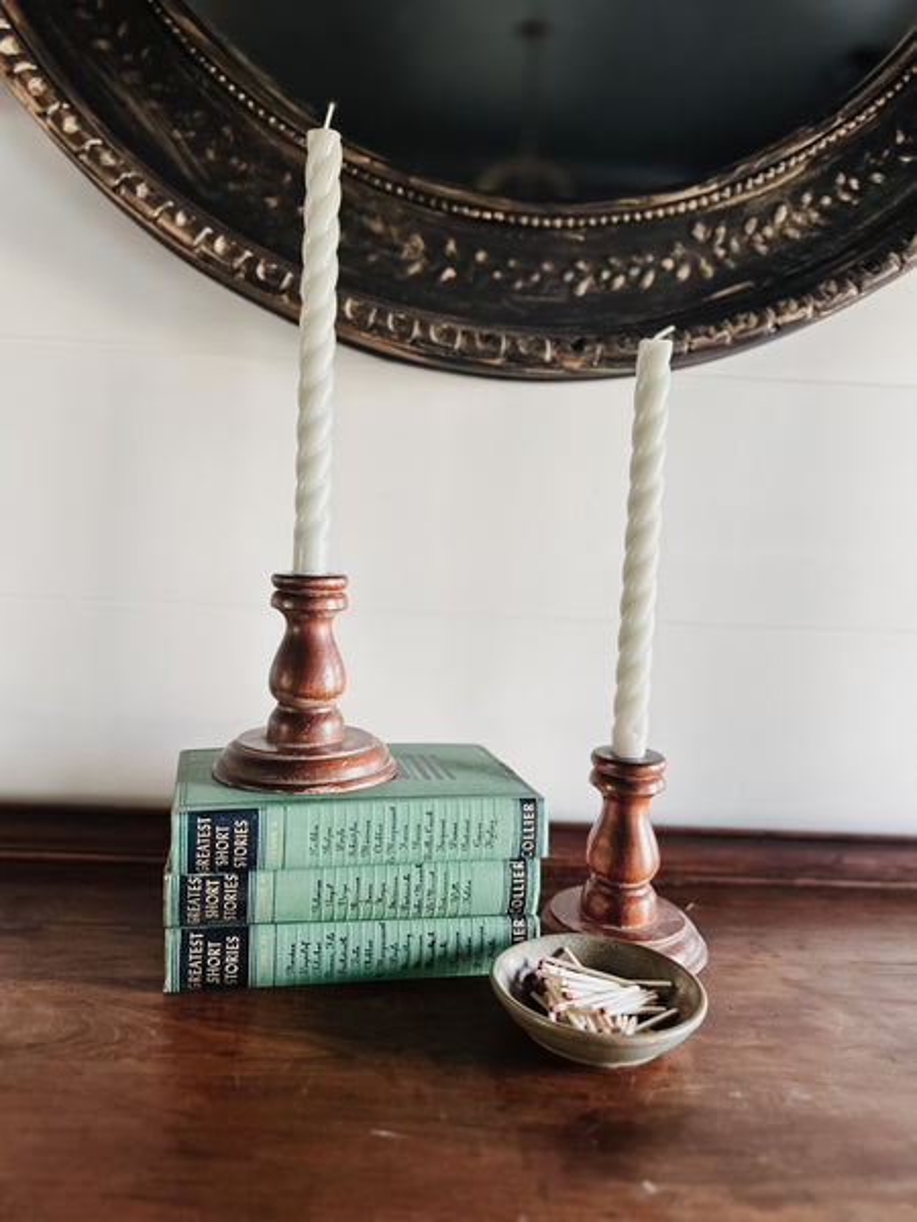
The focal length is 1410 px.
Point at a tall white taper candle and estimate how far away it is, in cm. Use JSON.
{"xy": [318, 347], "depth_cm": 75.0}
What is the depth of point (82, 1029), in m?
0.673
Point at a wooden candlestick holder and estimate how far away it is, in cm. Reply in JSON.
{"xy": [626, 868], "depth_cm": 75.3}
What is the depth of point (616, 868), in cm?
75.4
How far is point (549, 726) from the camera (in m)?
0.915
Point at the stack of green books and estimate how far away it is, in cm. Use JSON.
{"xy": [351, 874], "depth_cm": 71.5}
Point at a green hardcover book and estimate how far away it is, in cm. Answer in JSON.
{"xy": [351, 891], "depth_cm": 71.6}
